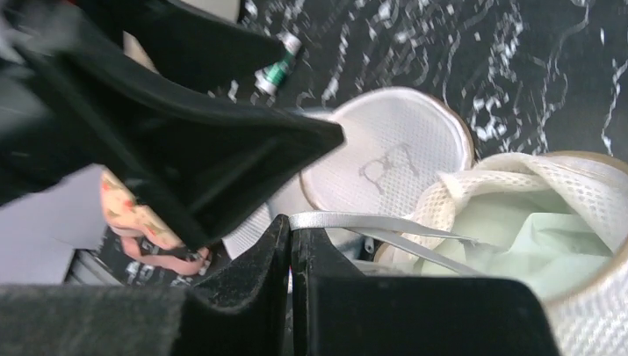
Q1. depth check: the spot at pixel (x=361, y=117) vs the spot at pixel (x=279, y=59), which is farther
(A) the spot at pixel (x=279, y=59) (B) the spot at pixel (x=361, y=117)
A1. B

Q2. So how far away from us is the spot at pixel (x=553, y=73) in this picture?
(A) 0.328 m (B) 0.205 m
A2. A

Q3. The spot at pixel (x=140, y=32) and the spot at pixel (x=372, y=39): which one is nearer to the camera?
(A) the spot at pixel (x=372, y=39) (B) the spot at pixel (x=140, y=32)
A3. B

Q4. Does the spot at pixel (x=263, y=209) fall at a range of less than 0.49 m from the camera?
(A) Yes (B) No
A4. A

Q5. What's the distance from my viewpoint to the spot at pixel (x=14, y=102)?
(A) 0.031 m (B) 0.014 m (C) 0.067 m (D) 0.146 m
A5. D

